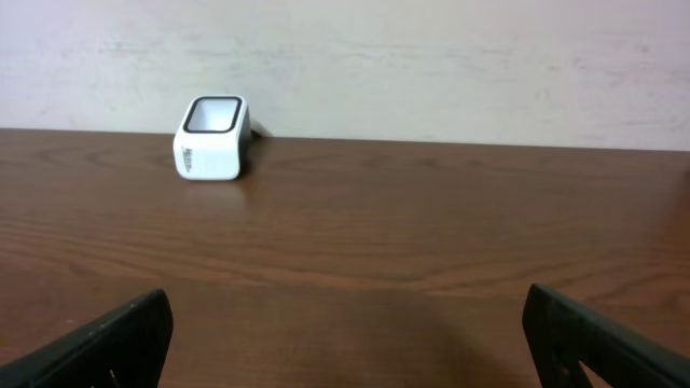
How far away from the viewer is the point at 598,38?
504 mm

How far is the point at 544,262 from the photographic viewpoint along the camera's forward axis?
34.8 cm

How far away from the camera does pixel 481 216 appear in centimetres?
41.7

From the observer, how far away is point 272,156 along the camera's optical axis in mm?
549

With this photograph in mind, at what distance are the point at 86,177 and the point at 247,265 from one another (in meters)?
0.322

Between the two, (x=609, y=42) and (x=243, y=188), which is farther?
(x=609, y=42)

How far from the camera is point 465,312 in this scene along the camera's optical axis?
29.6 cm

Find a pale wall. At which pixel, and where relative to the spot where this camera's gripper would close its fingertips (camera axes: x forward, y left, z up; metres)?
(431, 54), offset (0.435, -0.137, 0.245)

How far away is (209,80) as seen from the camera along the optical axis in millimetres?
573

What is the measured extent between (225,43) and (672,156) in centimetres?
73.7

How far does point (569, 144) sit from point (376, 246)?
1.425ft

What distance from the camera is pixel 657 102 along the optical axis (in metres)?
0.544

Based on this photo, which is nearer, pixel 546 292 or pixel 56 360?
pixel 56 360

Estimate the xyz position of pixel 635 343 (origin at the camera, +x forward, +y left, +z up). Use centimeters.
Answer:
(6.6, -5.6, -2.9)

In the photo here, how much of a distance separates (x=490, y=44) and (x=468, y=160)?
173mm

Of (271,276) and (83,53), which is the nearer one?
(271,276)

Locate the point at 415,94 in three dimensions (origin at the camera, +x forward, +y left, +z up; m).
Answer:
(0.562, -0.119, 0.158)

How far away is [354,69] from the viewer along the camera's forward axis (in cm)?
54.9
